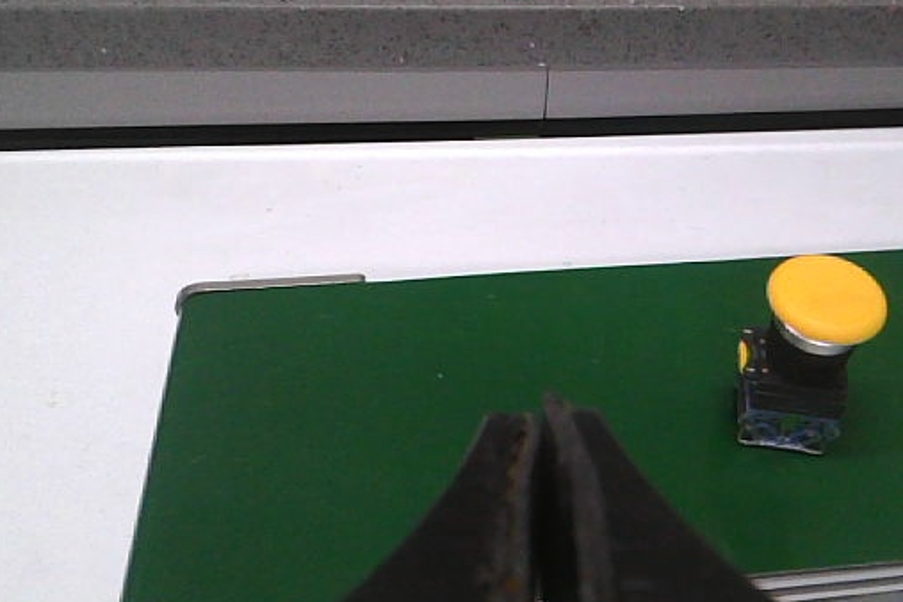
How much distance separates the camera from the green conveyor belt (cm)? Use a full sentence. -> From the viewpoint of this photo, the green conveyor belt is 33.9 cm away.
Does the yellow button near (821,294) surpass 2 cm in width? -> yep
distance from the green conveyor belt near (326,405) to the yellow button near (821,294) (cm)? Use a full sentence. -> Going straight from the green conveyor belt near (326,405) to the yellow button near (821,294) covers 18.8 cm.
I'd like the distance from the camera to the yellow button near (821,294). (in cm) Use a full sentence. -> From the lens, the yellow button near (821,294) is about 29.2 cm away.
